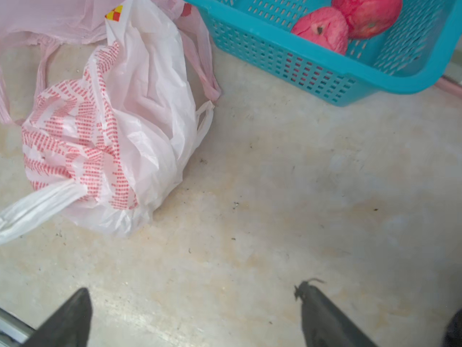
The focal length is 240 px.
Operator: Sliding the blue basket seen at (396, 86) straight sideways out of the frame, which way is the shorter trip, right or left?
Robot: right
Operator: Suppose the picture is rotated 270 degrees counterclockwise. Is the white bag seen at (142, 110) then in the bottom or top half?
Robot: top
